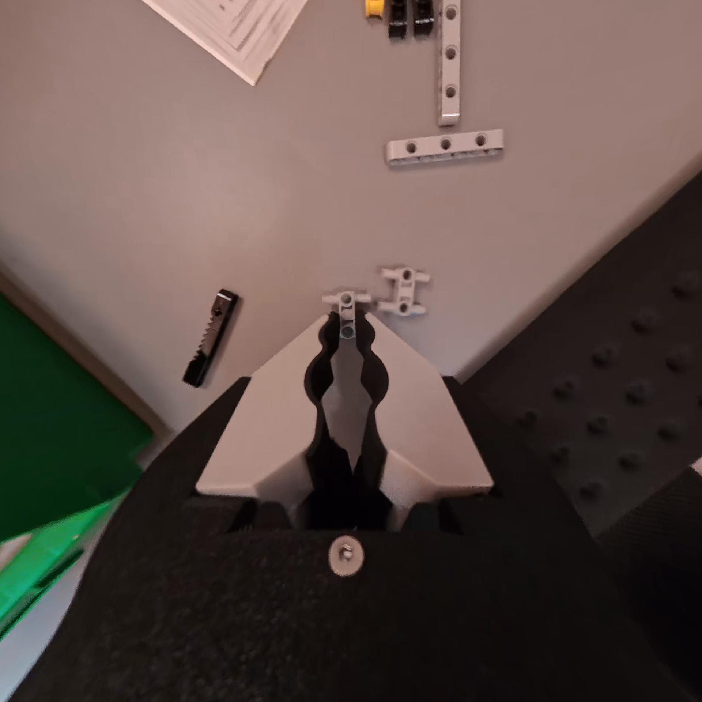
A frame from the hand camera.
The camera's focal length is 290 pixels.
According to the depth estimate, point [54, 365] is 15.2 cm from the camera.
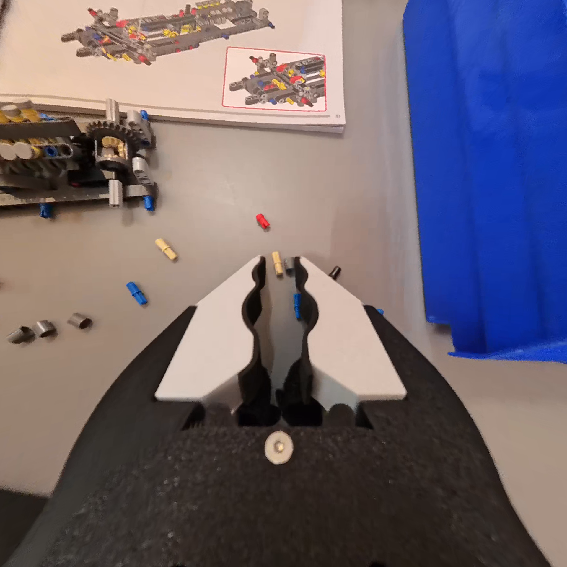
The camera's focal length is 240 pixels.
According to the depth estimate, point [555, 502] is 14.1 cm from the camera.
